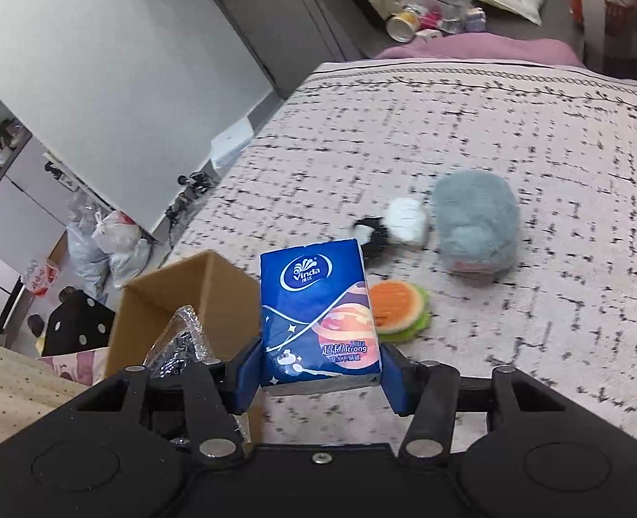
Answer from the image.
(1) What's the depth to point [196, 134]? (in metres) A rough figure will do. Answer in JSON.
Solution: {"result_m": 1.43}
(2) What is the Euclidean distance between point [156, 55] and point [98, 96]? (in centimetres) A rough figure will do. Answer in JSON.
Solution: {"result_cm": 29}
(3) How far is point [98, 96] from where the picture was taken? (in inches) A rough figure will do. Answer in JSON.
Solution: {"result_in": 43}
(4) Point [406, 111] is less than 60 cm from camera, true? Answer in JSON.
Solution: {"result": true}
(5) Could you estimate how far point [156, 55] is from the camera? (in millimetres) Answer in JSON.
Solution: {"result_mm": 1173}
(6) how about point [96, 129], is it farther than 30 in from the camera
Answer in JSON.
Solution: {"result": true}
